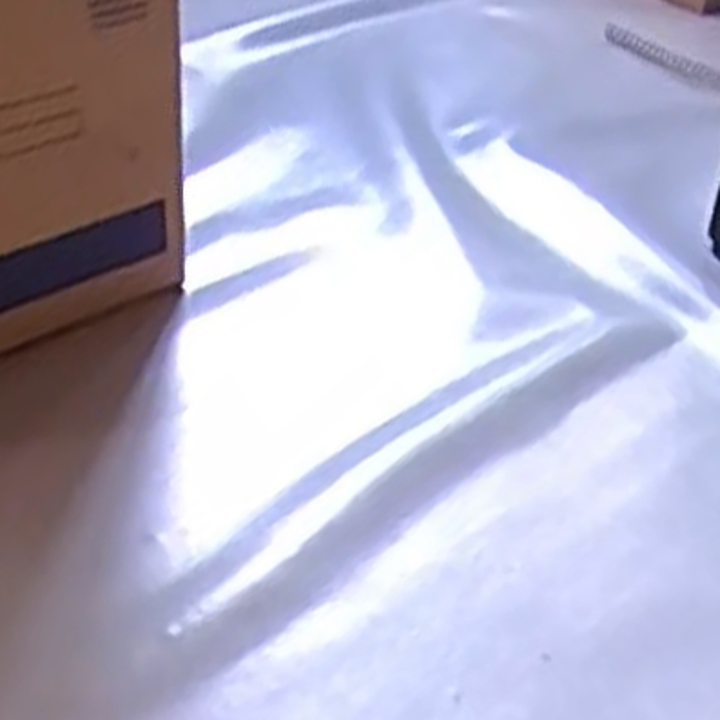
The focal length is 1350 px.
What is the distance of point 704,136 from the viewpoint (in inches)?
35.22

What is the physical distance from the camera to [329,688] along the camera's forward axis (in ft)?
1.627

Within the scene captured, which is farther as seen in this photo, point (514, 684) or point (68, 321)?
point (68, 321)

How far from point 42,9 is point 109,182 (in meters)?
0.091

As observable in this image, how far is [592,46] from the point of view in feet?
3.238

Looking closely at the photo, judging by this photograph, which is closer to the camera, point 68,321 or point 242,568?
point 242,568

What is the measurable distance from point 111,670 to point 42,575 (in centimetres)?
6.3

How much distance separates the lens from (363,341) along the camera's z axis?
73.4 centimetres

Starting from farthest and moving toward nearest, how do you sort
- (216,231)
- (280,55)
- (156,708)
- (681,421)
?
(280,55), (216,231), (681,421), (156,708)

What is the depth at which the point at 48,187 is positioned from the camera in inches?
24.56

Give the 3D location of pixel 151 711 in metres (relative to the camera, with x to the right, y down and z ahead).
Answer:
(-0.076, 0.128, 0.488)

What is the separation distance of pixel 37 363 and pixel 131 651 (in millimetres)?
187

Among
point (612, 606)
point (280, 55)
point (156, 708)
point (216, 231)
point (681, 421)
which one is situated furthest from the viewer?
point (280, 55)

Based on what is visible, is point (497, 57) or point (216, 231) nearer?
point (216, 231)

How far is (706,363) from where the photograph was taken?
67.9cm

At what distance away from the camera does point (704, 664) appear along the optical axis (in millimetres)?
521

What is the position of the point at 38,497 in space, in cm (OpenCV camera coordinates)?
(-13.8, 5.9, 58.7)

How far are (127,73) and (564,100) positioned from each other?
38.6cm

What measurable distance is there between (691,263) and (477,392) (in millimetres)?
190

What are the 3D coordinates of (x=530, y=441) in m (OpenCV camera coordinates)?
(0.078, 0.037, 0.617)

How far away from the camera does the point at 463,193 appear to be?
31.75 inches

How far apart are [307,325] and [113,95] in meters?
0.166

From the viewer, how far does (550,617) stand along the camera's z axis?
0.536m
